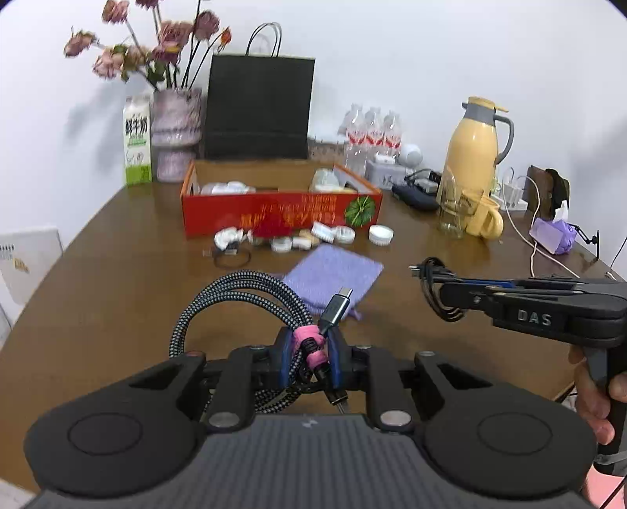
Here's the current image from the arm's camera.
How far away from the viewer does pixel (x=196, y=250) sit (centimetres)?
39.4cm
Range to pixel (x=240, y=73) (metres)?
0.570m
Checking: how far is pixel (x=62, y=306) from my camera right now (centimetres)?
25.4cm
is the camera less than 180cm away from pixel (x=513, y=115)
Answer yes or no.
yes
